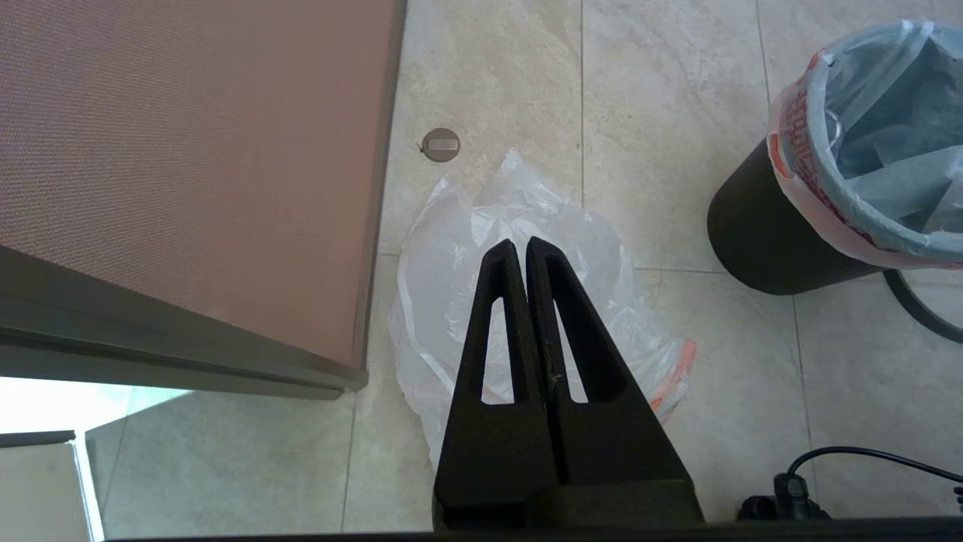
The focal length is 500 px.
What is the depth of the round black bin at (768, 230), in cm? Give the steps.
Real span ~ 18.6 cm
Edge pixels: (725, 183), (821, 286)
Span in pixels = sqrt((821 - 725)**2 + (286 - 183)**2) = 141 px
Depth = focal length * real span / span in pixels = 500 * 18.6 / 141 = 66.0 cm
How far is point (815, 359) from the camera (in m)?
0.699
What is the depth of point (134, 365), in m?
0.261
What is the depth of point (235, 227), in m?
0.303
